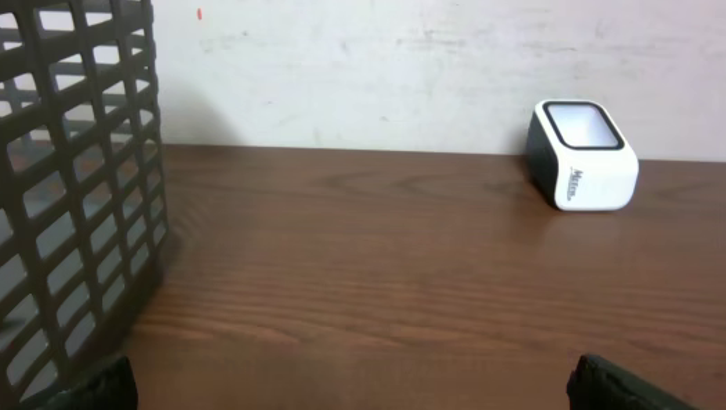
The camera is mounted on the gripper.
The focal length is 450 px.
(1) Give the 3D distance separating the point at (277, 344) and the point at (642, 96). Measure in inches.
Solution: approximately 21.9 in
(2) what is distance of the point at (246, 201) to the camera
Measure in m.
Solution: approximately 0.483 m
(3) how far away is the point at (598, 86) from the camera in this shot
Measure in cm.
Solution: approximately 58.4 cm
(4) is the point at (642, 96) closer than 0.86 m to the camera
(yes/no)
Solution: yes
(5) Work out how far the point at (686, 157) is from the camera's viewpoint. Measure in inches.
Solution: approximately 24.9 in
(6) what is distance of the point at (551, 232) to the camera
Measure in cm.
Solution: approximately 45.4 cm
